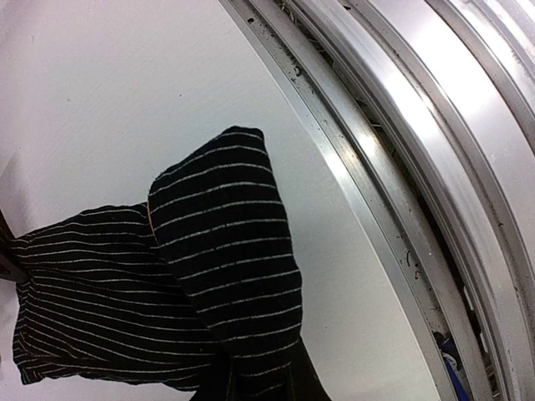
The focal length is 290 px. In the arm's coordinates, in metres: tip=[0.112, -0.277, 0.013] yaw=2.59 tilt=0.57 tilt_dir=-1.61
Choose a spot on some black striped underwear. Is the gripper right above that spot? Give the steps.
Black striped underwear: at (140, 291)
Where the gripper would land: (258, 342)
Error right in the image ~ -0.059 m
Error up in the image ~ 0.010 m
Image right, in the arm's axes = (cos(yaw), sin(yaw)) = (cos(2.59), sin(2.59)) = (-0.852, 0.524)
Image up, in the arm's axes = (-sin(yaw), cos(yaw)) = (-0.524, -0.852)
Move = error right * image right + error up * image up = -0.059 * (-0.852, 0.524) + 0.010 * (-0.524, -0.852) = (0.045, -0.039) m
Target = tip + move = (0.112, -0.277) + (0.045, -0.039) = (0.157, -0.316) m
Distance to move = sqrt(0.045**2 + (-0.039)**2) = 0.060 m
Lined up (within 0.02 m)? 0.060 >= 0.02, so no
